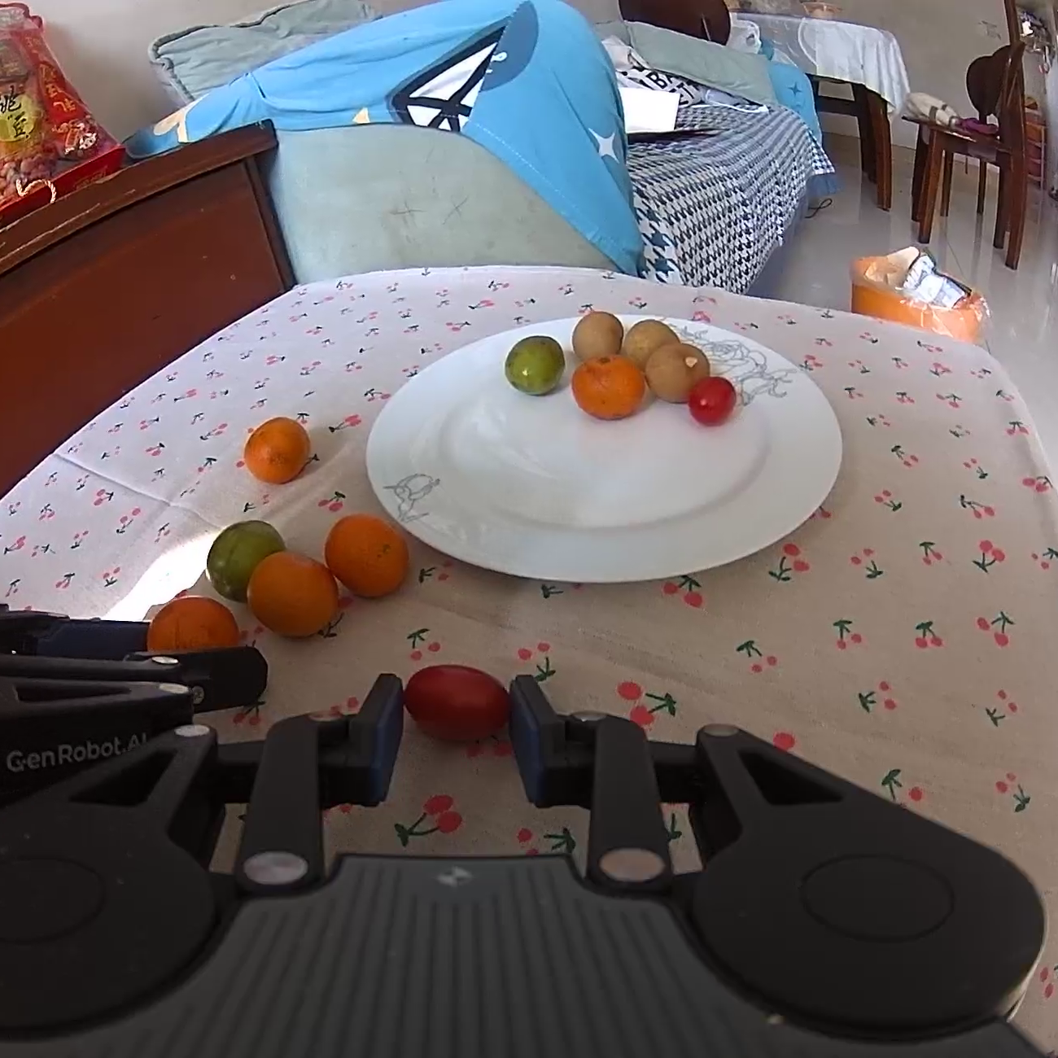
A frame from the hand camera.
Operator: To give the red tomato at pixel (458, 703) more sideways clearance from the cherry tomato at pixel (711, 402), which way should the red tomato at pixel (458, 703) be slid in the image, left or right?
Robot: Left
Operator: If we keep only the pixel columns to the right of the cherry tomato at pixel (711, 402)'s center, is the green fruit at pixel (535, 365)'s center kept?
Robot: No
Operator: If you set aside whichever of the cherry tomato at pixel (711, 402) and the red tomato at pixel (458, 703) is farther from the camera, is the red tomato at pixel (458, 703) what remains?
Robot: Yes
Operator: For an observer way out past the cherry tomato at pixel (711, 402) and the red tomato at pixel (458, 703), facing the camera, which would be the background object, the red tomato at pixel (458, 703) or the cherry tomato at pixel (711, 402)?
Robot: The red tomato
